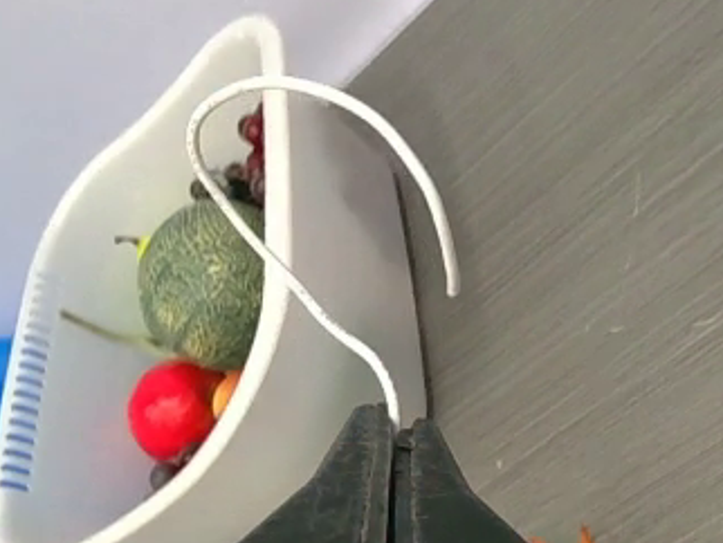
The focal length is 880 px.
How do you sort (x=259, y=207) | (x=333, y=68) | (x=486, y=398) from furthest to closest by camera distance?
(x=333, y=68) → (x=259, y=207) → (x=486, y=398)

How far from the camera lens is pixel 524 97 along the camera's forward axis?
0.588 m

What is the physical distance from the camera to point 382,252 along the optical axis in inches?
21.42

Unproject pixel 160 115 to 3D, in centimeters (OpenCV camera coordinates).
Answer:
(-14.7, -11.4, 66.4)

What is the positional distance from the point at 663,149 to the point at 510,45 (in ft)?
0.594

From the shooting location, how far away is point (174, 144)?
0.680 meters

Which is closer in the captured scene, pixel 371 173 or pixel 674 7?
pixel 674 7

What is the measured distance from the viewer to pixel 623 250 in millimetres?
469

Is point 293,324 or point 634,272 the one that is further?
point 634,272

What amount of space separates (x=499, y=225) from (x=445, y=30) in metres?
0.217

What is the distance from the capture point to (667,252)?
44.6 centimetres

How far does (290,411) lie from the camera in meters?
0.423

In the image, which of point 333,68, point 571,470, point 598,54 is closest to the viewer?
point 571,470

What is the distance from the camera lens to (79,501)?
57.5 cm

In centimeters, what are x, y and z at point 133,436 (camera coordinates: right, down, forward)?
(-16.3, 11.9, 63.4)

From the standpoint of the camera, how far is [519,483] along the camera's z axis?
1.468 ft

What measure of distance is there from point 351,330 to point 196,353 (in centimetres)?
16.1

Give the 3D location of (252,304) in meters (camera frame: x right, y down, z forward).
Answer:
(-0.069, 0.022, 0.570)

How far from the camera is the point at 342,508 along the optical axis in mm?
100

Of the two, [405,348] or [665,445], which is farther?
[405,348]

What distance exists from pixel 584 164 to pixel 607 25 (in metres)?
0.104

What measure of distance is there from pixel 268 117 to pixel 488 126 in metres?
0.172

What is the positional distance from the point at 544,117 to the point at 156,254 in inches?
10.52
